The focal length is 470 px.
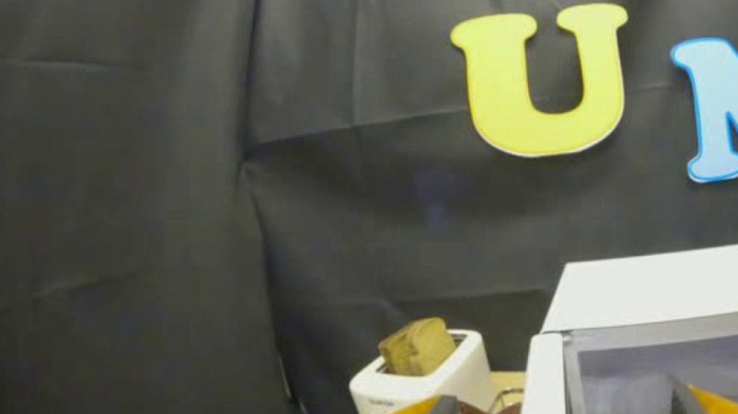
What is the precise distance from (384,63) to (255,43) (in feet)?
1.100

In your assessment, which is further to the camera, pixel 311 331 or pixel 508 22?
pixel 311 331

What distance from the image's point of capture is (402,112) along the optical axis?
887mm

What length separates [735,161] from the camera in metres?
0.630

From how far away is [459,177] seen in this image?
84.1 centimetres

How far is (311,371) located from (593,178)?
0.772 metres

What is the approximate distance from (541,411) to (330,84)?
83.4 cm

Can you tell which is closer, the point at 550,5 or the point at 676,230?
the point at 676,230

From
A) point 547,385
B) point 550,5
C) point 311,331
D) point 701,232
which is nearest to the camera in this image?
point 547,385

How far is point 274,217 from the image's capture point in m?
0.971

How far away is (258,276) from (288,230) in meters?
0.128

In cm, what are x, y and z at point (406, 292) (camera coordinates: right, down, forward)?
(6.6, 18.7, 88.7)

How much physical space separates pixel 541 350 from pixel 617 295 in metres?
0.156

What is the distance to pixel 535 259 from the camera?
2.581 feet

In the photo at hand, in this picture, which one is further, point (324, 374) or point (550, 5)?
point (324, 374)

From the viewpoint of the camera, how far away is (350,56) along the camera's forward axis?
947 mm

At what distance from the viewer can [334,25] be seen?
38.37 inches

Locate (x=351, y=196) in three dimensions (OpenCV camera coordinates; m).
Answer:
(-0.036, -0.023, 0.921)

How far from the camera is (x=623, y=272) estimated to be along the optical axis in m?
0.549

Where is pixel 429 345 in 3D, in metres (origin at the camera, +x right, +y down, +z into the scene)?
(0.073, 0.219, 0.617)

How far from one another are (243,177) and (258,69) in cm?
26.9

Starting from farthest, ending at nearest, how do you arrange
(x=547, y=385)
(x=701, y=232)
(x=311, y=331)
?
1. (x=311, y=331)
2. (x=701, y=232)
3. (x=547, y=385)

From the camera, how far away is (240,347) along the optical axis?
0.903m
